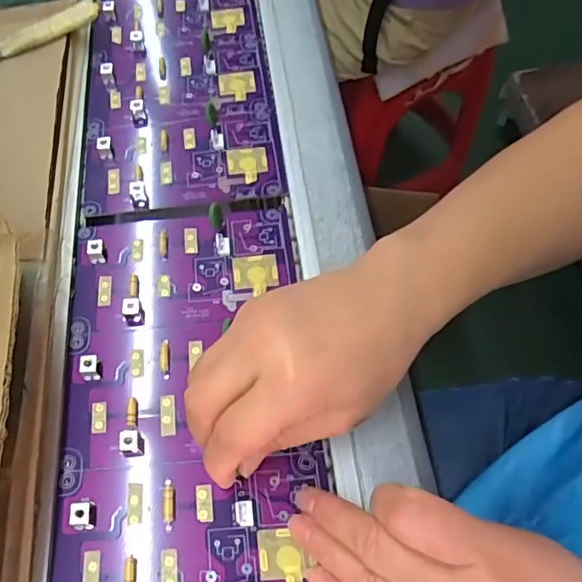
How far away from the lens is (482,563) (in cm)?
20.4

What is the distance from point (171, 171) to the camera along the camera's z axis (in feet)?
1.263

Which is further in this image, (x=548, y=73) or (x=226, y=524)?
(x=548, y=73)

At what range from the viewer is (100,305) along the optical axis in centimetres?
32.2

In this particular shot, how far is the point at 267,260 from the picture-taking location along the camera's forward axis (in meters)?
0.344

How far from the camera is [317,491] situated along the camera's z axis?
0.258 metres

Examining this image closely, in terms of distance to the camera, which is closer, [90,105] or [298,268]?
[298,268]

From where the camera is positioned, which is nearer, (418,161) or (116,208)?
(116,208)

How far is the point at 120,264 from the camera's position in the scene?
33.9 cm

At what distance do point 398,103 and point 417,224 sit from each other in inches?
28.73

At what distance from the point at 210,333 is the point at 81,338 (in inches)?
3.15

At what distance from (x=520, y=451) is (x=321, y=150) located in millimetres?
286

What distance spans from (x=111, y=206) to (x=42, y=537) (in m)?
0.221

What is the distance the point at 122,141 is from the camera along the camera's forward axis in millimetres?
396

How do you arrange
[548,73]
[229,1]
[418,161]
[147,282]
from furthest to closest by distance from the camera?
[548,73] → [418,161] → [229,1] → [147,282]

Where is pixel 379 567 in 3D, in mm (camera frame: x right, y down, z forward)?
(36, 116, 220)

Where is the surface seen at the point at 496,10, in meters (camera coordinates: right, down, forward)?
(0.308, -0.428, 0.906)

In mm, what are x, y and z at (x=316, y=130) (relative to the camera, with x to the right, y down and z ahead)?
(15, -111, 387)

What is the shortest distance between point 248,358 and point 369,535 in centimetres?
9.1

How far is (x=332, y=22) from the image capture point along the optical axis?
79.8cm

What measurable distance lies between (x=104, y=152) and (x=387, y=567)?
328 millimetres

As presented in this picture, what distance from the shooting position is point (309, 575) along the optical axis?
24.7 cm

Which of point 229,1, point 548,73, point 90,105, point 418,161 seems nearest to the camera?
point 90,105
